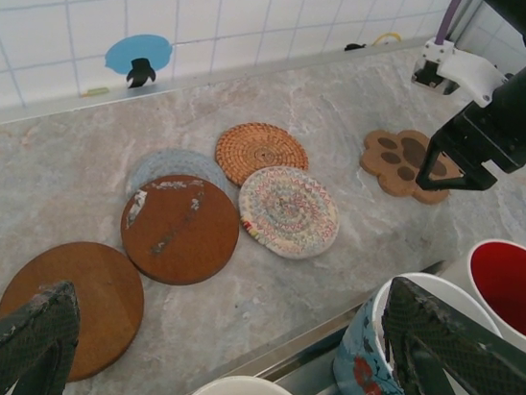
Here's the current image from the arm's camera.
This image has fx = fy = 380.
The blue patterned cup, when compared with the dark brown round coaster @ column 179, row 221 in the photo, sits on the right.
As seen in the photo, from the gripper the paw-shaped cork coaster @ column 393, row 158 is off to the right.
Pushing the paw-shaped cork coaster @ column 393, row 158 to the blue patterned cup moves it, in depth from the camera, closer
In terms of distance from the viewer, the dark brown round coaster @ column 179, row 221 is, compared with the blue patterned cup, farther.
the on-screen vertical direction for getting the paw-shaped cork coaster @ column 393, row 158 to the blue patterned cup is down
